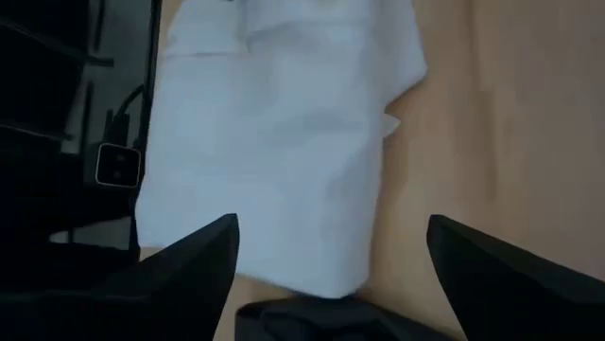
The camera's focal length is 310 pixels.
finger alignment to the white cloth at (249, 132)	left by 5.1 cm, up by 0.4 cm
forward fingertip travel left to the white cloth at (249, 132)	12.6 cm
